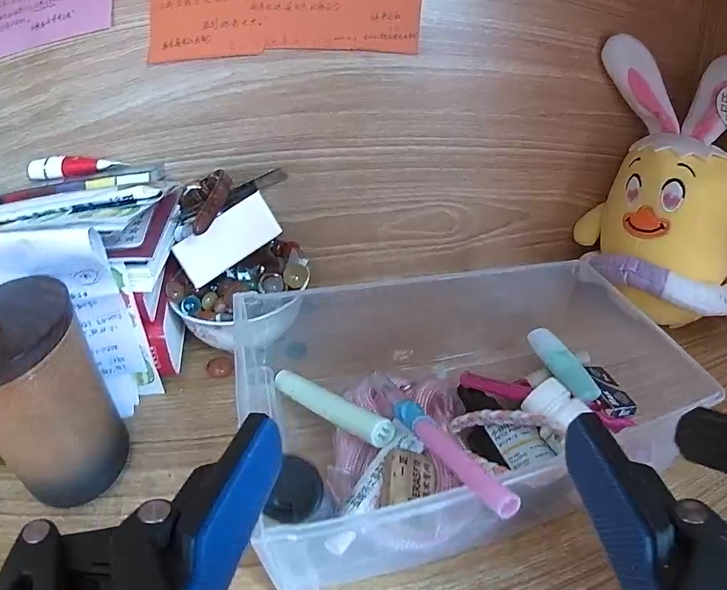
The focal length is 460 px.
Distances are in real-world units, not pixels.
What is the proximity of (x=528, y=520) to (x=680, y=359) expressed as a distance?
13.6 centimetres

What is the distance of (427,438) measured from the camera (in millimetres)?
192

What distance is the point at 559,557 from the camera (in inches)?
7.80

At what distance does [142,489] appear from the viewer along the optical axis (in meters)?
0.236

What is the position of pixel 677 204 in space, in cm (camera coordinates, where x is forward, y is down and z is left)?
(30.4, -7.7, -25.5)

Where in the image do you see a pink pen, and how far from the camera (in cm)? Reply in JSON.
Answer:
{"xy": [461, 460], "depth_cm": 16.8}

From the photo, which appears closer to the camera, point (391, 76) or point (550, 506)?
point (550, 506)

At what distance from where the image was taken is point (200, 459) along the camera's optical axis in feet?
0.847

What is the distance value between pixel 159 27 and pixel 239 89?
84mm

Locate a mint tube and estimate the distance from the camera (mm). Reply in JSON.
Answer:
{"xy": [336, 407], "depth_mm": 245}

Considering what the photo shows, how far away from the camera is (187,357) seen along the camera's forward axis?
1.104 feet

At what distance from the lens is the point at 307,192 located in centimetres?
36.6

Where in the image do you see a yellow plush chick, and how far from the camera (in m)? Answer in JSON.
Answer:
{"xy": [674, 223], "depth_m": 0.305}

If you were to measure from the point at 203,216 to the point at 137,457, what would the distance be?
0.521 feet

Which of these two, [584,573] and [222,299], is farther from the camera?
[222,299]

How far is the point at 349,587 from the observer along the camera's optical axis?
192 mm

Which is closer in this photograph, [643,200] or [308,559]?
[308,559]

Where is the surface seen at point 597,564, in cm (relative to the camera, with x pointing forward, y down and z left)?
(19.0, 14.8, -12.2)

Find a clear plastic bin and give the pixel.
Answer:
(425, 285)

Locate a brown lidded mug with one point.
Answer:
[33,394]

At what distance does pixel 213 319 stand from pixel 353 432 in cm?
13.0

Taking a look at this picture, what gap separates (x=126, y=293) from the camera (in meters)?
0.258
